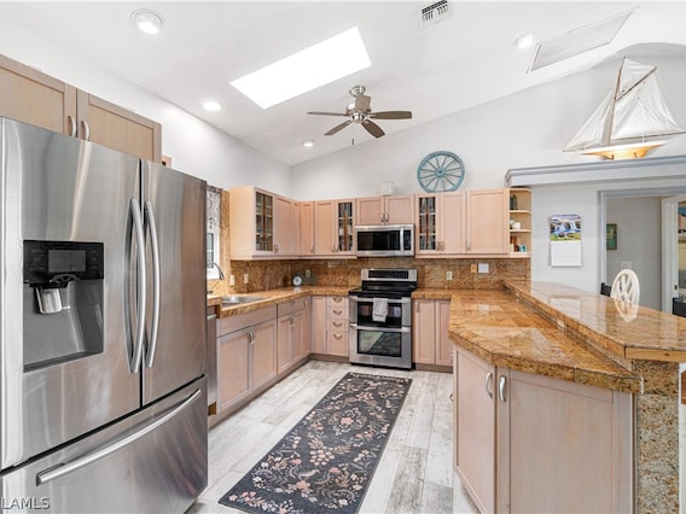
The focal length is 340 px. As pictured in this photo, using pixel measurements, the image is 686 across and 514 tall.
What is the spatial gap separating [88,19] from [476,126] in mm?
4055

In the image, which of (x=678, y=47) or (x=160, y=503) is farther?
(x=678, y=47)

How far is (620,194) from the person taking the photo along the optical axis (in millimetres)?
4024

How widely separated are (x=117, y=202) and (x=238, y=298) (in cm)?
244

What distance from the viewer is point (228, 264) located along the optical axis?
3807 mm

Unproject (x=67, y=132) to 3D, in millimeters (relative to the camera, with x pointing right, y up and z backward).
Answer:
(-1214, 550, -1523)

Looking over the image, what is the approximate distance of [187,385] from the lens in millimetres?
1776

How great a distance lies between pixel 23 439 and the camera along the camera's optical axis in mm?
1117

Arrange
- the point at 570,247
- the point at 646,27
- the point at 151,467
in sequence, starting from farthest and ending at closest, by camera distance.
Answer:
the point at 570,247, the point at 646,27, the point at 151,467

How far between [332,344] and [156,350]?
2925mm

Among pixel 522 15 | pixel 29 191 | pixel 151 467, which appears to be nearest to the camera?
pixel 29 191

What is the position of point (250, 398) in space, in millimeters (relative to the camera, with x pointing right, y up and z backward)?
(-857, -1322, -3180)

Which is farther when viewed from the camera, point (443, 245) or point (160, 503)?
point (443, 245)

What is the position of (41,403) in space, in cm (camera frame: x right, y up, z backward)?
(-101, -49, -116)

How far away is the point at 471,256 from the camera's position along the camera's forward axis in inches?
162

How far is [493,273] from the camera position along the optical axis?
4348 millimetres

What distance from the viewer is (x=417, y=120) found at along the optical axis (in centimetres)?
452

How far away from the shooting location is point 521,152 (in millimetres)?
4275

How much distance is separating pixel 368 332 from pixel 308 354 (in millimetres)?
849

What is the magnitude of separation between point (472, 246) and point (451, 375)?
1.54 meters

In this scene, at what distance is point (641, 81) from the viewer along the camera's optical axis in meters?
3.41

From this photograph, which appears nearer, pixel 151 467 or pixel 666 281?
pixel 151 467

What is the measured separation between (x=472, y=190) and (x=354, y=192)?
1625 millimetres
